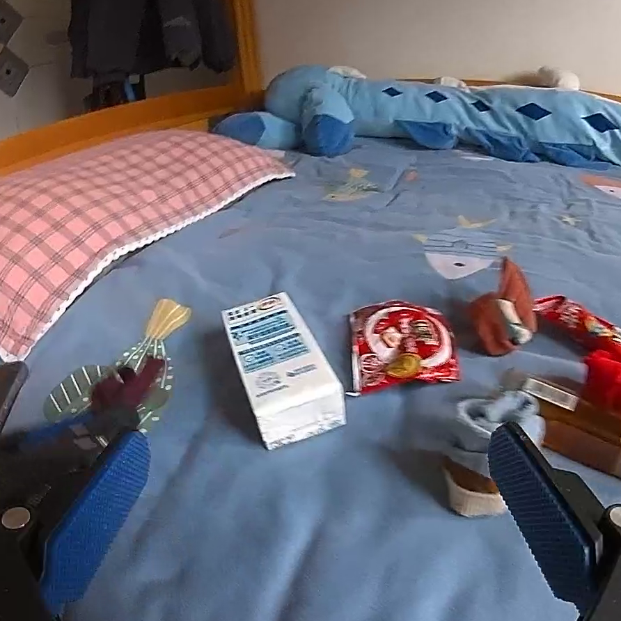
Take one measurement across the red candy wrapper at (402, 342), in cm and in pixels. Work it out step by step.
Actual size: about 7.6 cm
Edge pixels: (352, 350), (453, 336)
Size in the image = sqrt((453 - 352)^2 + (350 - 336)^2) = 102 px
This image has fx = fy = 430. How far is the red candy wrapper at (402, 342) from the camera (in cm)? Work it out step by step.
Depth = focal length * actual size / size in the image = 430 * 7.6 / 102 = 32.0 cm
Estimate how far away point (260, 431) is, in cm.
26.3
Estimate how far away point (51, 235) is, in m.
0.415
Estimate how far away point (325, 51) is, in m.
1.164
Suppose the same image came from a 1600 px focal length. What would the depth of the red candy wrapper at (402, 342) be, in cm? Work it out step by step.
Depth = focal length * actual size / size in the image = 1600 * 7.6 / 102 = 119.2 cm
